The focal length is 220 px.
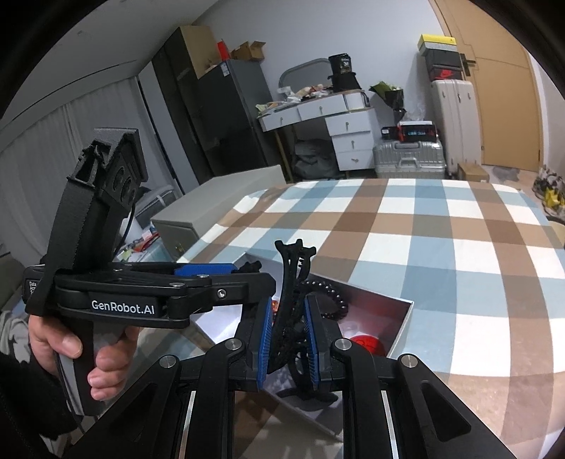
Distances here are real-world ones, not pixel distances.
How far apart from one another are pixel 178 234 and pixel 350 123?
141.6cm

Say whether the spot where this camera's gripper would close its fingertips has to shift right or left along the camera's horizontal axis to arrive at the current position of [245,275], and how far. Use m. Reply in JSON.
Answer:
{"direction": "left", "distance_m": 0.026}

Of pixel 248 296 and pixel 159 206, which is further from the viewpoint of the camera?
pixel 159 206

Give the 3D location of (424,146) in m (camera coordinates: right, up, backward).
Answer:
(0.804, 0.586, -1.006)

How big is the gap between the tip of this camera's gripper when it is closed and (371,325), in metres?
0.08

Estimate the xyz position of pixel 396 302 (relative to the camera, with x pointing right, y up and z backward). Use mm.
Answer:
(74, -39, -133)

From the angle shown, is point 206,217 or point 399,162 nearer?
point 206,217

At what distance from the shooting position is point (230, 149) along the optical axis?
2077mm

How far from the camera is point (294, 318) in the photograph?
0.12 m

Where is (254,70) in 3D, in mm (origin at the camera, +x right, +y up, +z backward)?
(-347, 1771, -1658)

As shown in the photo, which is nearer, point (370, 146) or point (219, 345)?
point (219, 345)

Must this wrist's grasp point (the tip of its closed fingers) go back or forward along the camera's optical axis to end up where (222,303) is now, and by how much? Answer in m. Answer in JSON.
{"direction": "back", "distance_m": 0.018}

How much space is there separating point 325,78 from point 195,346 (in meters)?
2.12

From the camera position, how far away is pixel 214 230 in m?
0.49

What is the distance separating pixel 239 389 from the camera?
0.214ft

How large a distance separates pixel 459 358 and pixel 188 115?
9.520 ft

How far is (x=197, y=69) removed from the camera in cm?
161.2

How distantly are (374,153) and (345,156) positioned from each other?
382mm

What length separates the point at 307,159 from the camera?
188.1 centimetres

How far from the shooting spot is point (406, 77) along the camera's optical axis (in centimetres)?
121.1

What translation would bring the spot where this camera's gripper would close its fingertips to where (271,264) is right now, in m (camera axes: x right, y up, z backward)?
(-0.019, 0.018, -0.085)

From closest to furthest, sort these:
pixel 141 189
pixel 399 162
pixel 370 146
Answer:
pixel 399 162, pixel 370 146, pixel 141 189

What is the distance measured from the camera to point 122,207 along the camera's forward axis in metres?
0.12

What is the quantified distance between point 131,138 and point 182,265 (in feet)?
0.38

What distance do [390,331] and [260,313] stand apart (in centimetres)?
11.4

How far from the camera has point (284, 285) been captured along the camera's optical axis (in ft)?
0.44

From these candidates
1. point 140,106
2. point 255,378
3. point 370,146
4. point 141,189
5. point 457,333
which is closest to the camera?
point 255,378
